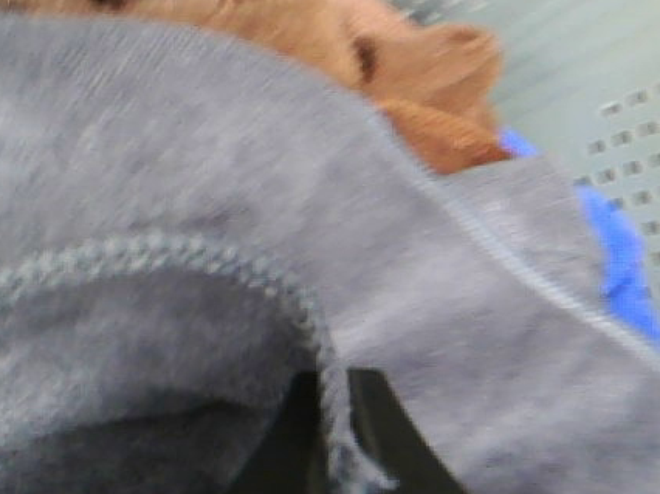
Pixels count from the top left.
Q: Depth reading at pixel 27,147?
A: Approx. 13.5 centimetres.
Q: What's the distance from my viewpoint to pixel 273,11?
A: Approx. 18.5 centimetres.
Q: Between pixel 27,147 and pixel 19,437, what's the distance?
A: Approx. 5.1 centimetres.
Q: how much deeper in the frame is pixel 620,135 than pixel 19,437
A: Approx. 11.5 centimetres.
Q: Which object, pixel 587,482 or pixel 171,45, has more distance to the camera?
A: Pixel 587,482.
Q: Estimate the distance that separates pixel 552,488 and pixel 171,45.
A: Approx. 14.3 centimetres.
